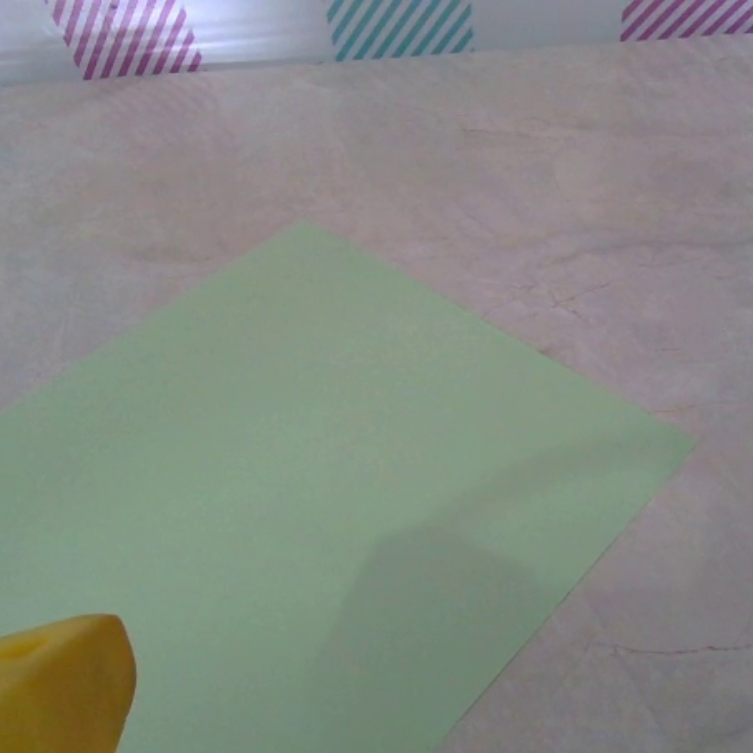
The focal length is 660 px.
### What's the camera depth reading for the sheet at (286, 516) in inches? Round it. Answer in JSON.
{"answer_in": 8}

### Should the end effector go left or right so it's aligned with the sheet? Answer in JSON.
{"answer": "left"}

